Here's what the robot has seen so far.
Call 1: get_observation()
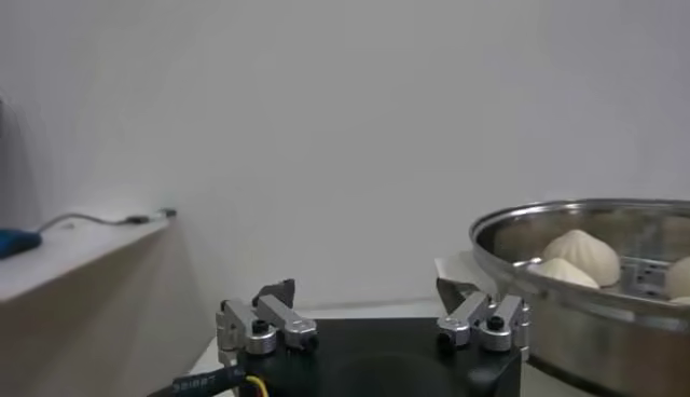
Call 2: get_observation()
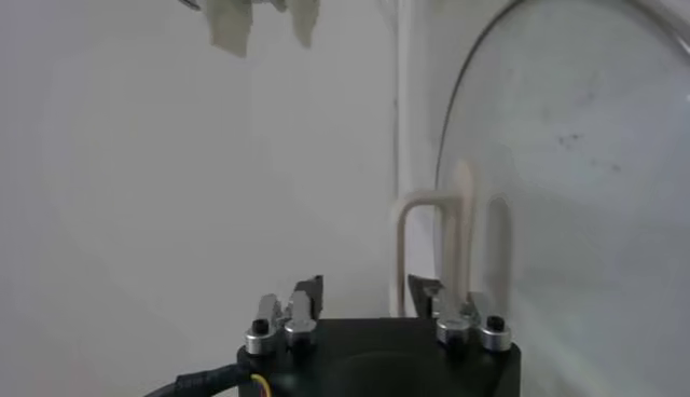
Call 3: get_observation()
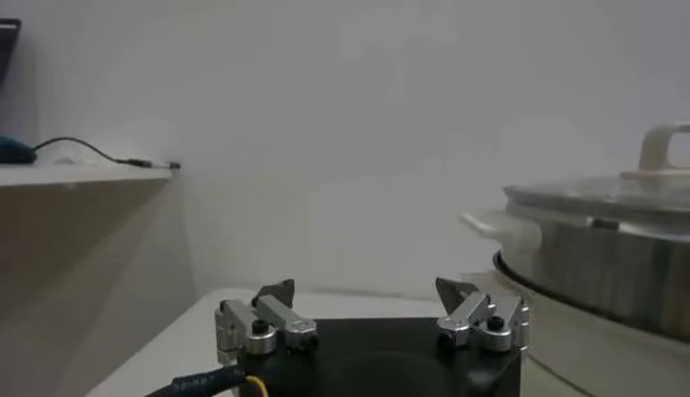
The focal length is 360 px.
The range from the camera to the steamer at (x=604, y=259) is 22.0 cm.
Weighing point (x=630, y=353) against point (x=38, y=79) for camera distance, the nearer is point (x=630, y=353).
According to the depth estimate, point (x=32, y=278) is 66.8 cm from the camera.
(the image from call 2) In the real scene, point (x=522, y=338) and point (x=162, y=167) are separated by 60.7 cm, point to point.
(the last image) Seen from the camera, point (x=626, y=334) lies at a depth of 20.7 cm.
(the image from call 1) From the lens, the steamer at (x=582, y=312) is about 22.4 cm away.
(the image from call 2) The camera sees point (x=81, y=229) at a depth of 63.0 cm.
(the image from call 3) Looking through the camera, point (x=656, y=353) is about 20.1 cm away.
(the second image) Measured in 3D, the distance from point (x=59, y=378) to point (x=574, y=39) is 95.3 cm.
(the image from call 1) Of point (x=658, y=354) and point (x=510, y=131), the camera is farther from point (x=510, y=131).
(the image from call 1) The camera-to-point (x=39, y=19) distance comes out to 62.4 cm.
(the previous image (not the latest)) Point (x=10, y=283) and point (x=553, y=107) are 88.3 cm apart.
